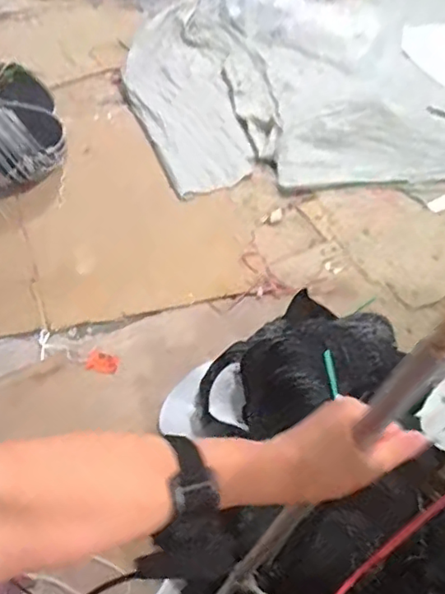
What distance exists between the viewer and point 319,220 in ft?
5.447

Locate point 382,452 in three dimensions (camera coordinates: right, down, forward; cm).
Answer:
(11.5, 11.5, 42.7)

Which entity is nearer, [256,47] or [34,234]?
[34,234]

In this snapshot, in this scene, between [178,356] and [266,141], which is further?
[266,141]

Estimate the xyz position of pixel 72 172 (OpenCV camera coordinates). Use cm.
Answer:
(-40.3, -31.5, 159.8)

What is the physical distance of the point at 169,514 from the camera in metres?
0.364

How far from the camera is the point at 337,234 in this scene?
1.636 metres

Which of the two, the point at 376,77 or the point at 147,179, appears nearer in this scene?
the point at 147,179

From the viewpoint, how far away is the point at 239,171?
1.734m

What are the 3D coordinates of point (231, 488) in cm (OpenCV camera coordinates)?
(0.7, 13.6, 39.8)

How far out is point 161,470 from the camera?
36.5cm

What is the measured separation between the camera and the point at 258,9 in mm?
2155

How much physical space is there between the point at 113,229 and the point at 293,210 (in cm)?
48.4

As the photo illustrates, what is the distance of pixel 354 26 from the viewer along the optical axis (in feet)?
7.145

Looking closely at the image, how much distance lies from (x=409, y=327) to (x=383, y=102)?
0.801 meters

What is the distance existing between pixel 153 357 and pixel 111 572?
0.490m

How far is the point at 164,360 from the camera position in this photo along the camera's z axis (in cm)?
128.9

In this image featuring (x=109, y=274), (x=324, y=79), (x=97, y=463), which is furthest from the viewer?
(x=324, y=79)

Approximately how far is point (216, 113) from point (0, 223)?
72.8cm

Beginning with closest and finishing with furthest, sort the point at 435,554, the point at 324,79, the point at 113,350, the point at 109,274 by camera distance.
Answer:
1. the point at 435,554
2. the point at 113,350
3. the point at 109,274
4. the point at 324,79

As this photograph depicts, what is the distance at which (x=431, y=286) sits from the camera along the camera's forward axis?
61.08 inches

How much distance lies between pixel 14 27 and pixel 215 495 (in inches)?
78.69

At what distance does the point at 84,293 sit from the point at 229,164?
1.953 feet
